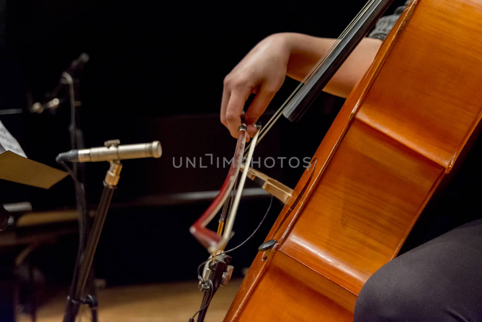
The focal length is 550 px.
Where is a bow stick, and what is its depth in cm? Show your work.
Position in the image: (222, 198)
Edge pixels: (208, 251), (258, 125)
Size in the image = sqrt((258 - 208)^2 + (251 - 125)^2) = 136 px
Real size ≈ 16.4 cm
Distance from the camera = focal length * real size / size in the image = 550 * 16.4 / 136 = 66.3 cm
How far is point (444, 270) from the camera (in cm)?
82.0
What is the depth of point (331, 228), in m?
0.981
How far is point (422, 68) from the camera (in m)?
0.994
